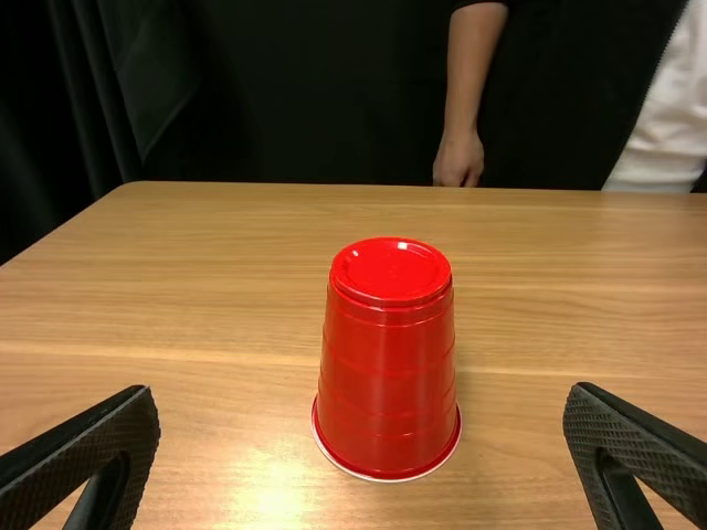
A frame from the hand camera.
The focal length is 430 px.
Question: How far is the spot at x=167, y=219 from me, looking through this camera?
Answer: 53.0 centimeters

Question: Estimate how far from the lens the spot at x=132, y=334 is.
Answer: 34.9 centimeters

Question: Let me know the depth of the spot at x=626, y=378.
Answer: 30.4 centimeters

Question: How far back from the lens is the spot at x=561, y=162?
Answer: 61.9 centimeters

